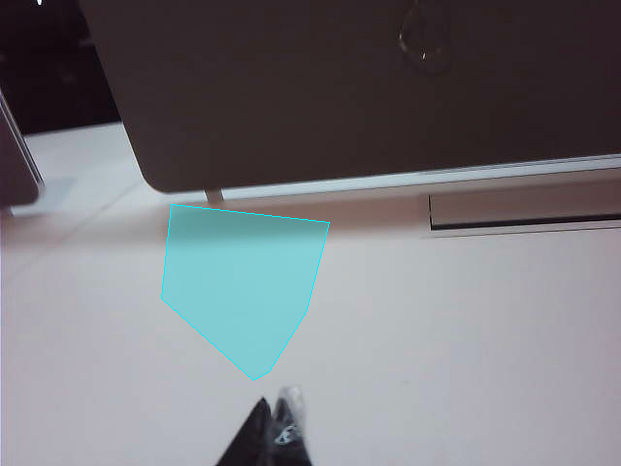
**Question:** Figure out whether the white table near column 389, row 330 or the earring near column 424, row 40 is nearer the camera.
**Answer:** the white table

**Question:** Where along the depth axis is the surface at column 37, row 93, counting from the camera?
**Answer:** 180 centimeters

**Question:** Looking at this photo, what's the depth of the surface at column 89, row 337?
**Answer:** 42 centimeters

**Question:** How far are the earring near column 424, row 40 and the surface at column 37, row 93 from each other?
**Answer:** 184 centimeters

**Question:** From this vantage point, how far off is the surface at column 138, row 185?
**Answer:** 81 centimeters

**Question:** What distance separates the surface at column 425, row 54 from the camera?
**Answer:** 51 centimeters

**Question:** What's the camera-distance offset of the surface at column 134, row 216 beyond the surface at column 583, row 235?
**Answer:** 25 centimeters

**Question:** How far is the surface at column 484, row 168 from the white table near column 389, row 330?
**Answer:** 32 centimeters

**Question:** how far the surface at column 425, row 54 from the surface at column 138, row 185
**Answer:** 55 centimeters

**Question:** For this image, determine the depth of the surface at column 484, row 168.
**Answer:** 58 centimeters

